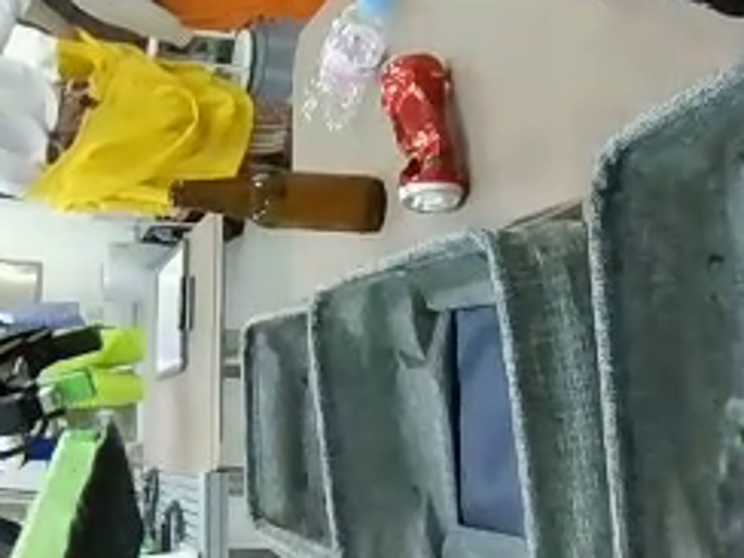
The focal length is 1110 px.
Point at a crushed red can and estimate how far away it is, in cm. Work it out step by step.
Location: (434, 184)
Endpoints: (410, 56), (439, 212)
Size in the image = √((439 - 410)² + (212 - 56)²) = 159 px
True size ≈ 12.5 cm
Distance = focal length × true size / size in the image = 1110 × 12.5 / 159 = 87.3 cm
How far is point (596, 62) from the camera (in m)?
0.665
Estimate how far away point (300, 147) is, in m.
1.300
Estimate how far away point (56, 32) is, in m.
2.868
